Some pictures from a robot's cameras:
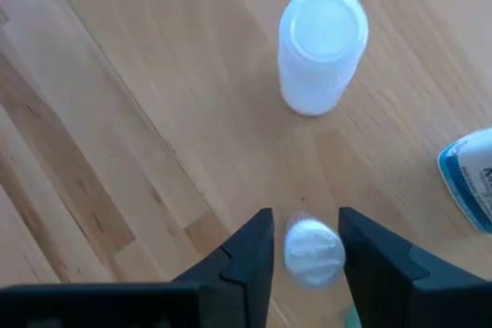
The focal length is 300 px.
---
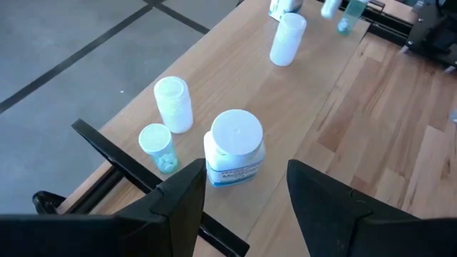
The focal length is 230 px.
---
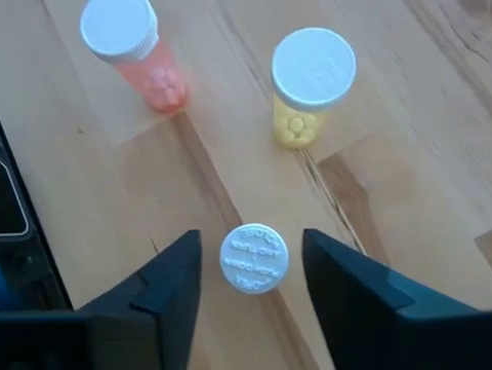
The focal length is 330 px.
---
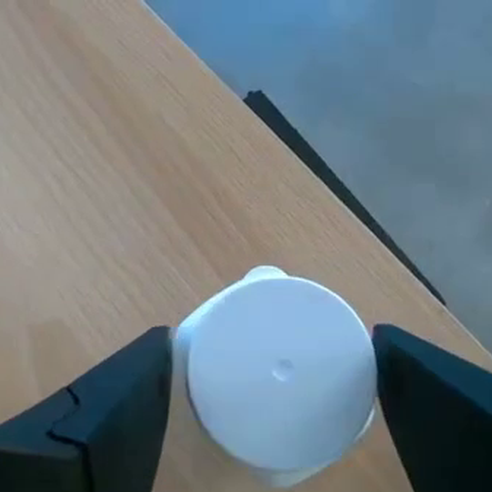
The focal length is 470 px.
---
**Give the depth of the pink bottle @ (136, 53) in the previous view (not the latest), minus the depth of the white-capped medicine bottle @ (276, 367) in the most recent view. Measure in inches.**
0.9 inches

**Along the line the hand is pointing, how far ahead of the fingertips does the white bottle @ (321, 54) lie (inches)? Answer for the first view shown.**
0.7 inches

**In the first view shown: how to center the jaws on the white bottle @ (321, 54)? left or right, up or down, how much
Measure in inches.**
right: 0.1 inches; up: 2.2 inches

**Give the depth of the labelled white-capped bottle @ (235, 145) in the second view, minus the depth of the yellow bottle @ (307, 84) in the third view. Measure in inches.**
2.6 inches

